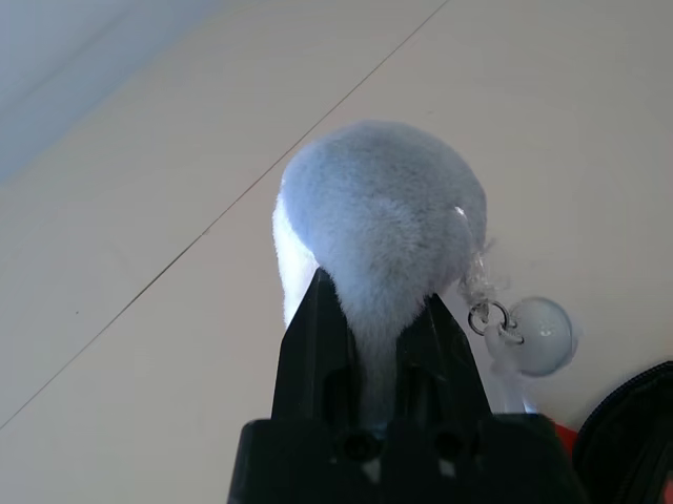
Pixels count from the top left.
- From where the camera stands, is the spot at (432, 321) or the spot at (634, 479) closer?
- I'd say the spot at (432, 321).
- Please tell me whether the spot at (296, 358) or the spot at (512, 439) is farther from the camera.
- It would be the spot at (296, 358).
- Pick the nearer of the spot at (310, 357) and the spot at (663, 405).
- The spot at (310, 357) is closer to the camera.
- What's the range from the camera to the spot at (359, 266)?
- 3.9 inches or so.
